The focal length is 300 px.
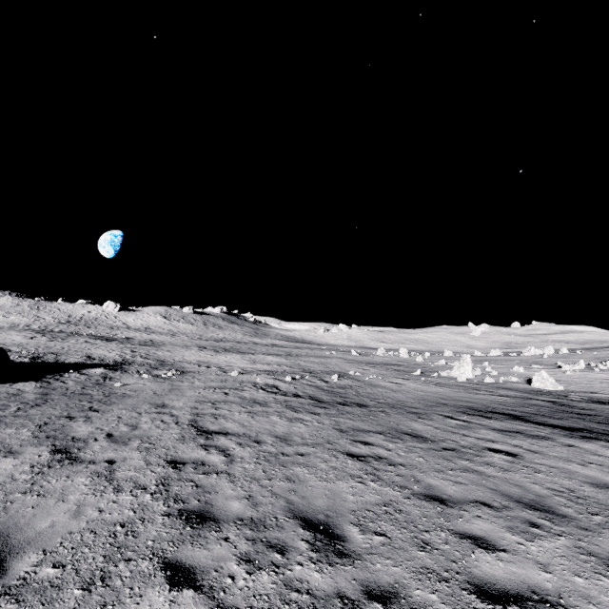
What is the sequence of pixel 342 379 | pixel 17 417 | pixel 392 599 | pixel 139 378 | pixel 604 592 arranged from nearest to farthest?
pixel 392 599 → pixel 604 592 → pixel 17 417 → pixel 139 378 → pixel 342 379

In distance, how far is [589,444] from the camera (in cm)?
943

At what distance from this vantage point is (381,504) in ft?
17.4

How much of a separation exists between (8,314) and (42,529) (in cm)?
7408

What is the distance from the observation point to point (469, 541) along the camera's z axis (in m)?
4.44

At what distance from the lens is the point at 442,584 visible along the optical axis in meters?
3.62

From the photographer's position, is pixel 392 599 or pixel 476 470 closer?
pixel 392 599

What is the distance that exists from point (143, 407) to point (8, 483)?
19.4 ft

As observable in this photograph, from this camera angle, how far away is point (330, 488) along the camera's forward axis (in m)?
5.79

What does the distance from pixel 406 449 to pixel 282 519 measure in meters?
4.60

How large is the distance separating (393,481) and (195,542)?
394cm

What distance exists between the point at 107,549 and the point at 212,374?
17.1 m

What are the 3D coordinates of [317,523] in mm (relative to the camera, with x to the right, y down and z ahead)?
(197, 3362, 4668)

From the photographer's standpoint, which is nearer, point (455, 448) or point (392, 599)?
point (392, 599)

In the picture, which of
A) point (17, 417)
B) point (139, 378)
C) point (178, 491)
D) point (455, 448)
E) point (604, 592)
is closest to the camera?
point (604, 592)

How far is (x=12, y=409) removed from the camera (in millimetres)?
10305

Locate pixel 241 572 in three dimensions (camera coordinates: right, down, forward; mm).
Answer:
(-757, 3204, 3643)

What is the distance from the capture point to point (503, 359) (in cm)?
4247

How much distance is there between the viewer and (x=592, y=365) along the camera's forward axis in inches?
1255

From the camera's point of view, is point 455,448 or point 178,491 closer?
point 178,491

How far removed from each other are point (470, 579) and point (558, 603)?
0.88 meters

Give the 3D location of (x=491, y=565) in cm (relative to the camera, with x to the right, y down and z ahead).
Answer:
(244, 341, 398)

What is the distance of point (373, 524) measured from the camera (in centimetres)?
472
